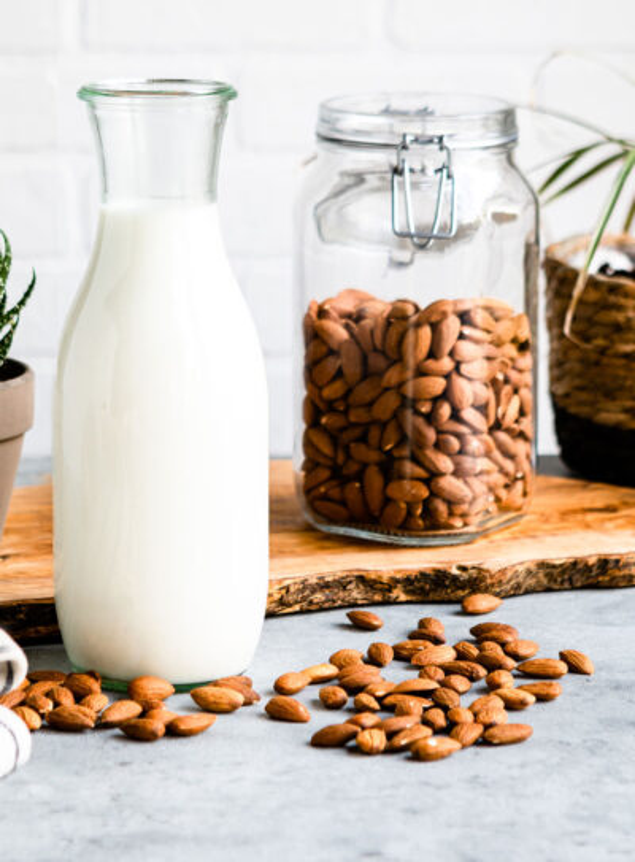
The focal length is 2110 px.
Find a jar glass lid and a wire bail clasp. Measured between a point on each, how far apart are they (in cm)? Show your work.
Jar glass lid: pixel (418, 119), depth ≈ 99.9 cm
Wire bail clasp: pixel (443, 183), depth ≈ 100.4 cm
Difference across the image ≈ 3.2 cm
Depth difference = 100.4 − 99.9 = 0.5 cm
Distance = √(difference across the image² + depth difference²) = √(3.2² + 0.5²) = 3.2 cm
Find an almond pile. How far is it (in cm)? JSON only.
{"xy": [431, 689], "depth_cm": 87.6}
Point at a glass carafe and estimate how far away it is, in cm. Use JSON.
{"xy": [159, 410], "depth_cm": 84.8}
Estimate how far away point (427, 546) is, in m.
1.021
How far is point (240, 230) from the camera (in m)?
1.313
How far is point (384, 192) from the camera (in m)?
1.018
